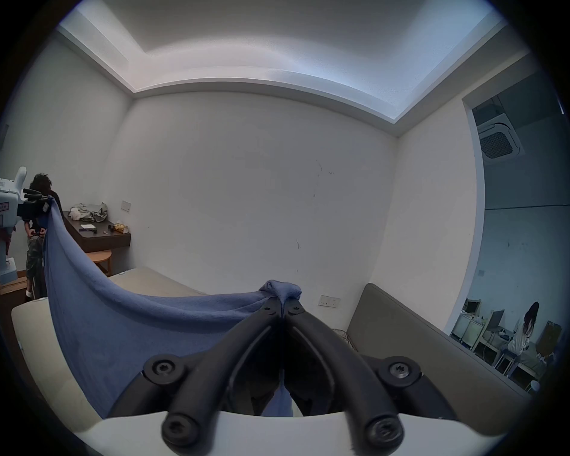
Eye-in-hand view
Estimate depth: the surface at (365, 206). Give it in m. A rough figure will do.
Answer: 1.3 meters.
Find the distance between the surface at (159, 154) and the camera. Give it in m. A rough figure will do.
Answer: 1.3 meters.
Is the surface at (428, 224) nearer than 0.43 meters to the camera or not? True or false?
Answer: False.
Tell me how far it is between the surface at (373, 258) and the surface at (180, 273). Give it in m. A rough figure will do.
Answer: 1.7 meters.
